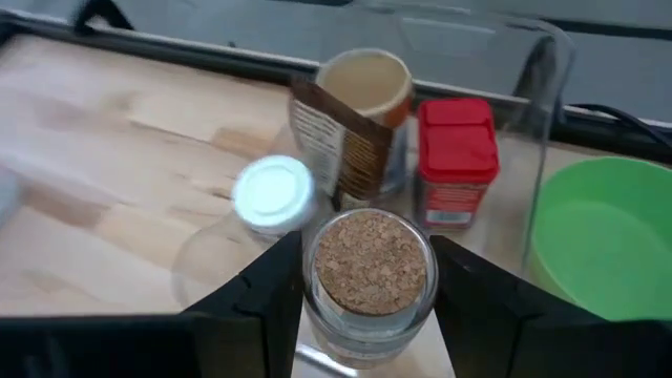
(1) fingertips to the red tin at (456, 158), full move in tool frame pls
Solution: 6 centimeters right; 0 centimeters up; 11 centimeters forward
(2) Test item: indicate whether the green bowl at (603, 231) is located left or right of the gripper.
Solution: right
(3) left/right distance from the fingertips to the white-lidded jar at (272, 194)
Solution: 5 centimeters left
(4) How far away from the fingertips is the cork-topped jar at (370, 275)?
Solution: 2 centimeters
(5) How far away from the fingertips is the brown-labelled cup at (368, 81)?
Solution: 13 centimeters
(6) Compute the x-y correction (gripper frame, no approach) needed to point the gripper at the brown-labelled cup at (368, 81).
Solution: 1 centimeter right; 5 centimeters up
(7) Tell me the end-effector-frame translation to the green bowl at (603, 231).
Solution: 19 centimeters right; 6 centimeters down; 14 centimeters forward
